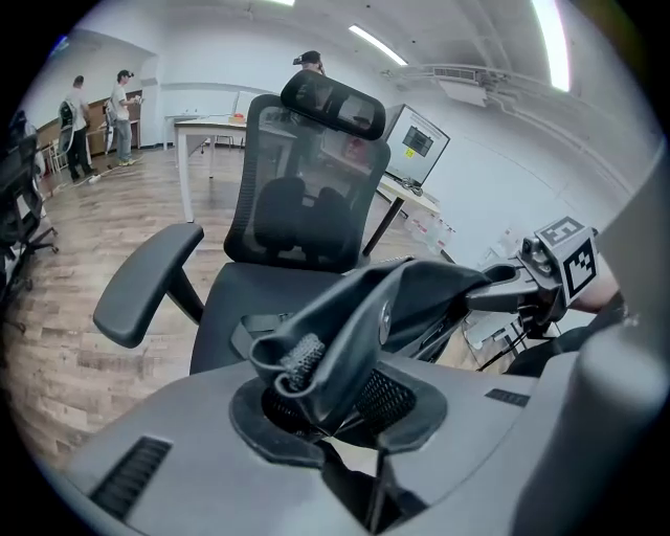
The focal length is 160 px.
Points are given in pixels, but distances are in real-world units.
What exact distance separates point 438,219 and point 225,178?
11.536 feet

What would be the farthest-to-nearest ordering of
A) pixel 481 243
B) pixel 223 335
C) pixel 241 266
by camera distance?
pixel 481 243
pixel 241 266
pixel 223 335

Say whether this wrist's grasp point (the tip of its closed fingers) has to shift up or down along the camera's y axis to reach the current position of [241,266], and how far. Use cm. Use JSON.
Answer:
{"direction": "up", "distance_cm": 5.7}

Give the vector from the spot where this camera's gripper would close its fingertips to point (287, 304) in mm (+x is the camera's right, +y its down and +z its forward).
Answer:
(-146, 50, 317)

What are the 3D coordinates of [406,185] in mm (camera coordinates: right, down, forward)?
(492, -574, 980)

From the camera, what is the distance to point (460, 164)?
89.24 inches

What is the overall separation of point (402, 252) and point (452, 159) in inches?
96.43

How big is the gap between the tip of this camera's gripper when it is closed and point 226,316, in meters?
0.341

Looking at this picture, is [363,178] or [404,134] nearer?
[363,178]

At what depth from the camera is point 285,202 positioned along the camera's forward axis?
1.532ft

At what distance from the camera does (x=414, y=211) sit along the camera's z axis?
274.2 centimetres

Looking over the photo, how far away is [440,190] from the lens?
2.685 meters

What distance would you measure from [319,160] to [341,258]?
36.3cm

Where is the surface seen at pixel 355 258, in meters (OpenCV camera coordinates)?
(0.078, -0.039, 0.643)

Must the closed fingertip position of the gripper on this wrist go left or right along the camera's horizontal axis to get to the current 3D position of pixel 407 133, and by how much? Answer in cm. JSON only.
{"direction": "right", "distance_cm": 46.0}

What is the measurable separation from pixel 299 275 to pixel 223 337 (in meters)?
0.310

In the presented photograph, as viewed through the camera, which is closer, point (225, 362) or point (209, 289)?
point (225, 362)

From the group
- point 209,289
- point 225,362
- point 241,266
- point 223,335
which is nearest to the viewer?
point 225,362

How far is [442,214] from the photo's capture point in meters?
2.700

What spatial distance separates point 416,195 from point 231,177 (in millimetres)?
2308

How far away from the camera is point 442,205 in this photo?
2.685 m

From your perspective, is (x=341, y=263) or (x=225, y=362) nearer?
(x=225, y=362)

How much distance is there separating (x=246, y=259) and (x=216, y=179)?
80.13 inches

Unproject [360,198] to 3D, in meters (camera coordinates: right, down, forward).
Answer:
(0.089, -0.255, 0.550)

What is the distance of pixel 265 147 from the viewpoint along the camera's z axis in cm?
38.5

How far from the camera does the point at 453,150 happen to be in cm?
230.1

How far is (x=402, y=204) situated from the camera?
4.083 feet
